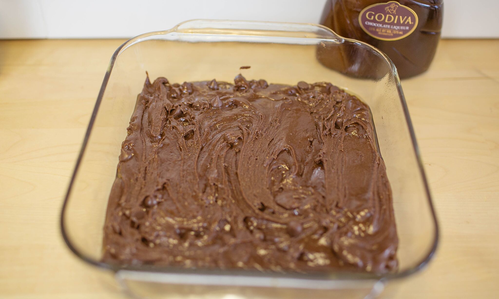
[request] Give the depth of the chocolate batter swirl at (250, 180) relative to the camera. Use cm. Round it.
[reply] 39 cm
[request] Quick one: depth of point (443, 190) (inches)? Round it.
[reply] 17 in
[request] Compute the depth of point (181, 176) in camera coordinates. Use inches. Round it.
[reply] 16 in
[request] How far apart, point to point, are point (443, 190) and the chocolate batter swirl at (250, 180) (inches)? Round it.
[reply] 6 in
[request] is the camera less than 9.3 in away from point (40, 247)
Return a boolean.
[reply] false
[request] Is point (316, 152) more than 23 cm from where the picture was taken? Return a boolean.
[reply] true
